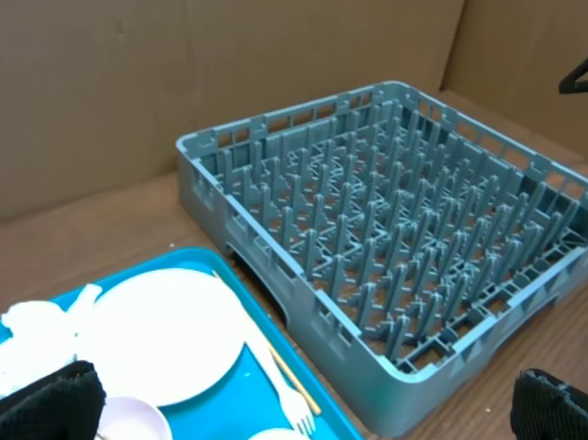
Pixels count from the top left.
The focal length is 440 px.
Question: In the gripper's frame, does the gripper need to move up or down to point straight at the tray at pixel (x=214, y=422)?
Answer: down

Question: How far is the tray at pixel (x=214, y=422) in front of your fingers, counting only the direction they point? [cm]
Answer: 23.9

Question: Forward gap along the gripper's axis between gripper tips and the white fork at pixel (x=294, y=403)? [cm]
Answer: 25.7

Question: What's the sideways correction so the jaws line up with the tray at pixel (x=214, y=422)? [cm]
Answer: 9.6 left

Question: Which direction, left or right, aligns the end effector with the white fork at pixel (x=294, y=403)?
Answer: left

